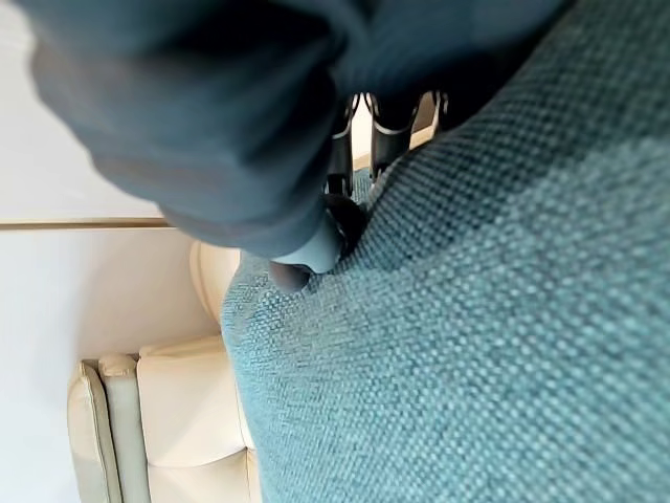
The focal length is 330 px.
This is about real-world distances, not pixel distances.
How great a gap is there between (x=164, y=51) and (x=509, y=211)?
0.274 ft

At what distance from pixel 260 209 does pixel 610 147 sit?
0.247 feet

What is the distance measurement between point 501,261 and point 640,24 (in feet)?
0.177

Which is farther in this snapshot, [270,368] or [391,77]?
[270,368]

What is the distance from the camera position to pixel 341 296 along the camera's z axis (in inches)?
5.30

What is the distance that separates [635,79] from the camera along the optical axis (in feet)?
0.212

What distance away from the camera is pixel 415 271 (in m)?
0.110

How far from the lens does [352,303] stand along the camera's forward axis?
0.131m

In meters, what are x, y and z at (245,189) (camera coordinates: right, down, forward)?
(-0.015, -0.015, 0.064)

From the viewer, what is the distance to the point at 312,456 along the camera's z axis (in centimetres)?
16.0

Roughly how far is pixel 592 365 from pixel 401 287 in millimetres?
53

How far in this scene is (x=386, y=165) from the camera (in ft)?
0.471

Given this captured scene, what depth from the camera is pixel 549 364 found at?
84 mm

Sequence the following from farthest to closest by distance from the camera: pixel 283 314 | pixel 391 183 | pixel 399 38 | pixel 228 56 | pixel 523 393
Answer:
pixel 283 314 → pixel 391 183 → pixel 523 393 → pixel 399 38 → pixel 228 56

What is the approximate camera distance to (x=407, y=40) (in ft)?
0.224

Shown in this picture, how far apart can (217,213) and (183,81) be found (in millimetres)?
27

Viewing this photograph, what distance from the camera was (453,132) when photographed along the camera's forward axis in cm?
9.7

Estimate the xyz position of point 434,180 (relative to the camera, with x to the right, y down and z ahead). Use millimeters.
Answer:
(34, -27, 101)

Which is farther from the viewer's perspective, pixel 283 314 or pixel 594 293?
pixel 283 314

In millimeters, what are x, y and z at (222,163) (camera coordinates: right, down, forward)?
(-17, -18, 58)

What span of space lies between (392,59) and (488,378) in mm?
86

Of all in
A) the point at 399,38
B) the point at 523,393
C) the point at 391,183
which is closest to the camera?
the point at 399,38

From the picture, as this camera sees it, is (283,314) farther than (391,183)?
Yes
